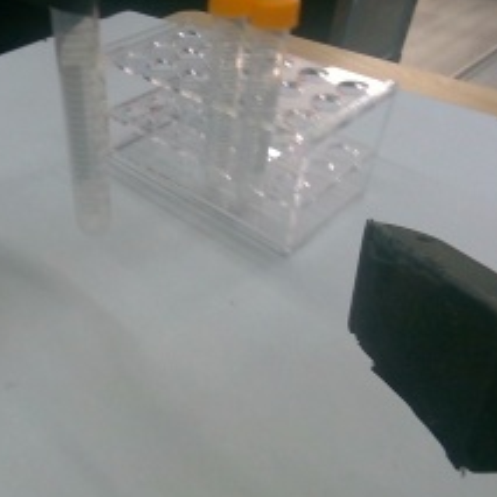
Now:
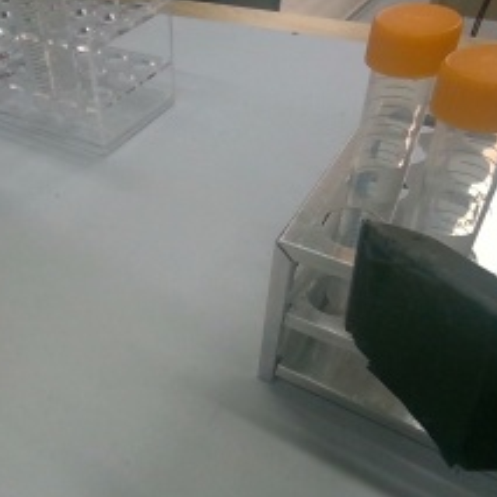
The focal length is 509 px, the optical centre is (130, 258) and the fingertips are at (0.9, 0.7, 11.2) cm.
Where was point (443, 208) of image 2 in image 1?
out of view
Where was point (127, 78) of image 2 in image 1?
[326, 167]
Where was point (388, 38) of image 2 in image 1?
out of view
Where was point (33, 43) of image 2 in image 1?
[226, 116]
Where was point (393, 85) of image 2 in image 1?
out of view
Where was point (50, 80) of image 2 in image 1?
[233, 157]
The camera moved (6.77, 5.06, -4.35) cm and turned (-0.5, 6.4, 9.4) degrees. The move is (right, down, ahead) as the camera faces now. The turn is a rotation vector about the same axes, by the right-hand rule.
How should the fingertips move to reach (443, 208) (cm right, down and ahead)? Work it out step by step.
In image 1: out of view, so can't triangulate
Depth ≈ 12.5 cm
Right of the camera = (x - centre x) · depth / focal length = (443 - 130) · 12.5 / 509 = 7.7 cm
Down from the camera = (y - centre y) · depth / focal length = (208 - 258) · 12.5 / 509 = -1.2 cm
Offset = (right, down, depth) - fingertips = (7.7, -1.2, 12.5) - (0.9, 0.7, 11.2) = (6.8, -1.9, 1.3) cm
If I closed now, would that point be between the fingertips? no
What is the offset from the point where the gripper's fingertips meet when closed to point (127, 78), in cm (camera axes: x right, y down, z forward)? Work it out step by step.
In image 1: (326, 167)
Lens distortion: small
Without the rotation = (326, 167) rotated by (0.5, -6.4, -9.4) degrees = (247, 140)
Parallax in x = 247 - 127 = 120 px
Pixels from centre = 247 - 130 = 117 px
Depth = (focal length · move right - pixels from centre · move ahead) / parallax = (509 · 6.77 - 117 · (-4.35)) / 120 = (3445.93 - (-508.95)) / 120 = 3954.88 / 120 = 33.0 cm
Right of the camera = (x - centre x) · depth / focal length = (127 - 130) · 33.0 / 509 = -0.2 cm
Down from the camera = (y - centre y) · depth / focal length = (78 - 258) · 33.0 / 509 = -11.7 cm
Offset = (right, down, depth) - fingertips = (-0.2, -11.7, 33.0) - (0.9, 0.7, 11.2) = (-1.1, -12.4, 21.8) cm
If I closed now, would that point be between the fingertips? no
